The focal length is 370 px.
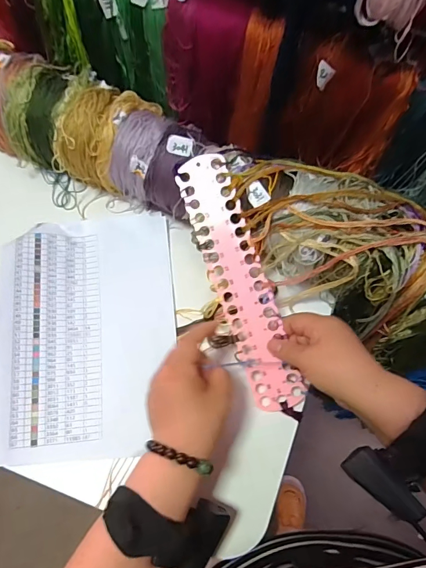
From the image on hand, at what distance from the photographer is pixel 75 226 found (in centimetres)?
50.6

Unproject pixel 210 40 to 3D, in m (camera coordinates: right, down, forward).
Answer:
(-0.004, -0.296, 0.506)

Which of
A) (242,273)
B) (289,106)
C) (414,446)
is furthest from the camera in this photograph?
(289,106)

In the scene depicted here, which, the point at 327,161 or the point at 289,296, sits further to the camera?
the point at 327,161

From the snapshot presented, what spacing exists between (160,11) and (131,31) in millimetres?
57

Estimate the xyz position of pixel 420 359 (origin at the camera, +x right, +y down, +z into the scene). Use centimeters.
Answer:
(25.3, 9.4, 45.3)

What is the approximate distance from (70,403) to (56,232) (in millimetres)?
222

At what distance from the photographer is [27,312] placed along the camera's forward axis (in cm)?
44.2

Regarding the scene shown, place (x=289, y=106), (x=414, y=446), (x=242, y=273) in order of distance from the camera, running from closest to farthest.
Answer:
(x=414, y=446), (x=242, y=273), (x=289, y=106)

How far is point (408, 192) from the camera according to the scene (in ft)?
1.684

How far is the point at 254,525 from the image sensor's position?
368 mm

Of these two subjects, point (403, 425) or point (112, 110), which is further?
point (112, 110)

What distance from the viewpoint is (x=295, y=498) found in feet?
3.679

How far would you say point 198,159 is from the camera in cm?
43.6

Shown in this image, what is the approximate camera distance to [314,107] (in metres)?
0.495

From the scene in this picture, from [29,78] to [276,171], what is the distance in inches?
12.64

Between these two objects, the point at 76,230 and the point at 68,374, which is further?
the point at 76,230

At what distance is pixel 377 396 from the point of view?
32.5 centimetres

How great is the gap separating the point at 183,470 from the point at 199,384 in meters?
0.076

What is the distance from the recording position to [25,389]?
410 mm

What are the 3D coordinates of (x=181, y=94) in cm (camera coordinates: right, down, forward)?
(-4.6, -26.8, 58.1)

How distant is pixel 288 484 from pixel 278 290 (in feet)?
3.012

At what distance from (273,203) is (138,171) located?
0.545ft
